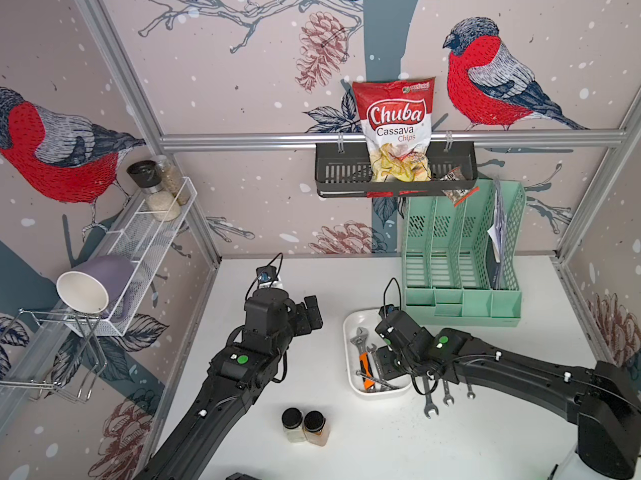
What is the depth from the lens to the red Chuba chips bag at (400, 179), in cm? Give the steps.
Real size ≈ 14.4 cm
Edge pixels: (371, 180), (429, 178)
Size in the image = √((429 − 371)² + (180 − 178)²) = 58 px
Focal length ≈ 370 px
Depth = focal length × real size ÷ size in the image = 370 × 14.4 ÷ 58 = 91.9 cm
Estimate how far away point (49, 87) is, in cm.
67.1
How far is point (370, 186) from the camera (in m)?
0.923
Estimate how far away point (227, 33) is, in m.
0.794
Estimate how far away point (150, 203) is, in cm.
84.7
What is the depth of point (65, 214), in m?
0.695
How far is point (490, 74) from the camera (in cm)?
86.9
